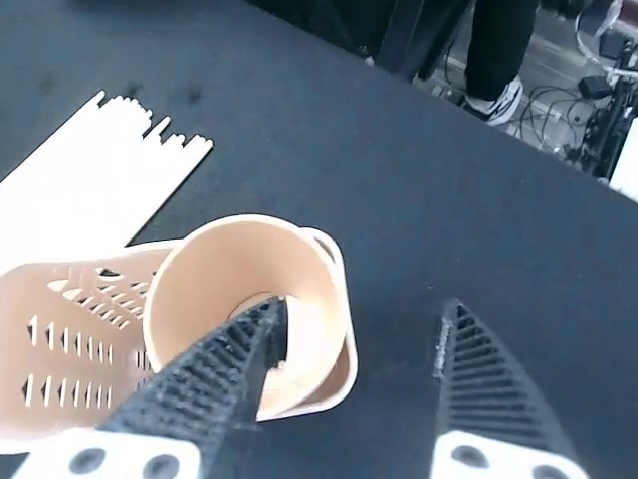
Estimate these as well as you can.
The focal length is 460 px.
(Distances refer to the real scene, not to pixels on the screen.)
What's the as-the-crow-flies distance from the spot at pixel (603, 202) to the spot at pixel (138, 296)?
=> 42.7 cm
Distance from the spot at pixel (426, 398) to the spot at pixel (457, 383)?
=> 29.3 cm
How far is the spot at pixel (192, 130) from the spot at pixel (122, 384)?
=> 22.4 cm
Is the spot at pixel (457, 383) nearer to the point the photo was taken from than the spot at pixel (58, 225)?
=> yes
Find the depth of the spot at pixel (192, 130).
=> 41.4 cm
